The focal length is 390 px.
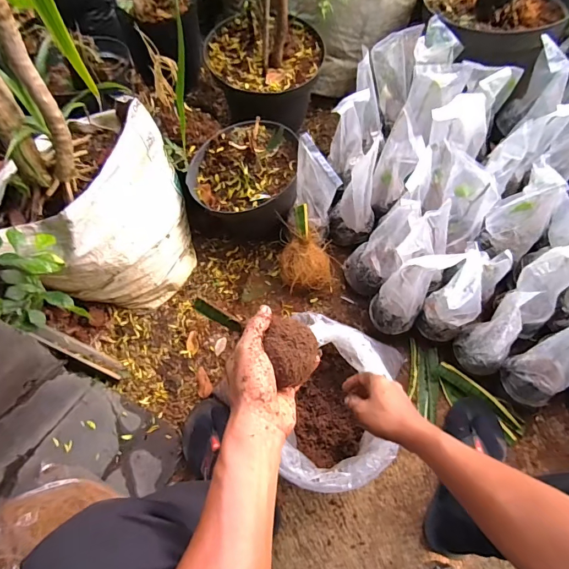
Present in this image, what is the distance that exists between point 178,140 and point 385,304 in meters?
0.551

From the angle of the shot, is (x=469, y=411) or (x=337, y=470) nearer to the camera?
(x=337, y=470)

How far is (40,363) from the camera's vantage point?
2.132 feet

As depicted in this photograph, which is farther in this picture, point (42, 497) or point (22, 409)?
point (22, 409)

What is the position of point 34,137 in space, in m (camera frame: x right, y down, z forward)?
(-0.440, -0.257, 0.730)

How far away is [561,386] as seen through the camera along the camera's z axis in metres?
0.624

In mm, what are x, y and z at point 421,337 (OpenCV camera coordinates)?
(275, 107, 767)

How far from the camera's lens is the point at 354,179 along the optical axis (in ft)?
2.349

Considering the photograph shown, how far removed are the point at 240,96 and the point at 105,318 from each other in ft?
1.938

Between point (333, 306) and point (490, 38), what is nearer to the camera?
point (333, 306)

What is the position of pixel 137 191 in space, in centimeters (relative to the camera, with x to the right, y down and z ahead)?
(-26.2, -16.4, 72.7)

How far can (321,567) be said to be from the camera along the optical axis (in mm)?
616

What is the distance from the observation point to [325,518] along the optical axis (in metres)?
0.646

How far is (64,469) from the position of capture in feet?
2.164

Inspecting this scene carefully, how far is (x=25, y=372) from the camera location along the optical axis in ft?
2.082

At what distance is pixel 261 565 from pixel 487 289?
0.622 meters

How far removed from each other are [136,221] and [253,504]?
0.577 m

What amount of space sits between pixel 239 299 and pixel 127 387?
0.909ft

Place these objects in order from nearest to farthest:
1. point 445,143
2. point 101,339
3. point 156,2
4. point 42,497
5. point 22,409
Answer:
point 42,497 < point 22,409 < point 445,143 < point 101,339 < point 156,2

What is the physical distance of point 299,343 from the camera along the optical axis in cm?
38.4

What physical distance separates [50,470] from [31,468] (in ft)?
0.102

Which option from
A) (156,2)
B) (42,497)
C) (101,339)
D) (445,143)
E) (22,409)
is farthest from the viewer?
(156,2)

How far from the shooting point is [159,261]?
79.6 centimetres
